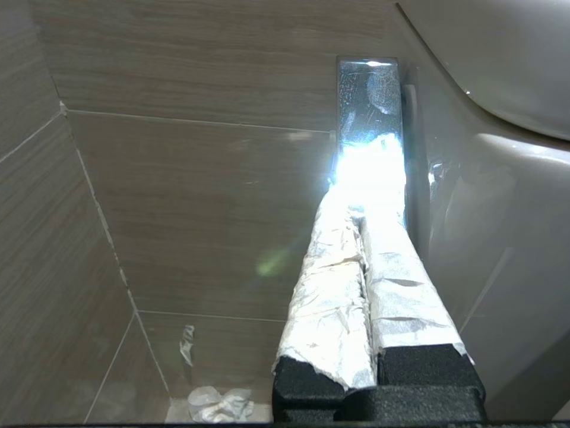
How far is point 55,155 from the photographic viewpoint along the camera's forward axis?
1.425 feet

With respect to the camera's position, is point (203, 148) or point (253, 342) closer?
point (203, 148)

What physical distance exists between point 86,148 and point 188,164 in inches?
4.34

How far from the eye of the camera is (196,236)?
51.5 centimetres

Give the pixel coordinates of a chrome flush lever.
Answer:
(369, 95)

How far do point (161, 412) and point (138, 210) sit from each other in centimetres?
45.1

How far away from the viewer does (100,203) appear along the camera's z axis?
490mm

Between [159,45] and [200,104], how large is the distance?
65 mm

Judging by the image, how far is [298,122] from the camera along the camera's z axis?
16.16 inches

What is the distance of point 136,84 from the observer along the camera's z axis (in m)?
0.398

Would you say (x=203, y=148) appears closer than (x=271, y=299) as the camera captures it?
Yes

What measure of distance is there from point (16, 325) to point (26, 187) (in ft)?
0.440

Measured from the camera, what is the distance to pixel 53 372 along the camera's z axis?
1.486 feet

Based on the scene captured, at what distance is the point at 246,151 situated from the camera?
435mm

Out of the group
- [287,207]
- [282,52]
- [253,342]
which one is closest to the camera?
[282,52]

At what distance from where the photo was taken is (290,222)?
49.0 centimetres

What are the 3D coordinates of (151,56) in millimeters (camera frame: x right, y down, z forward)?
(-127, -150, 381)

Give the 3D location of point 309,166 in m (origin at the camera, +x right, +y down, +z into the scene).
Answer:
(0.029, -0.055, 0.440)
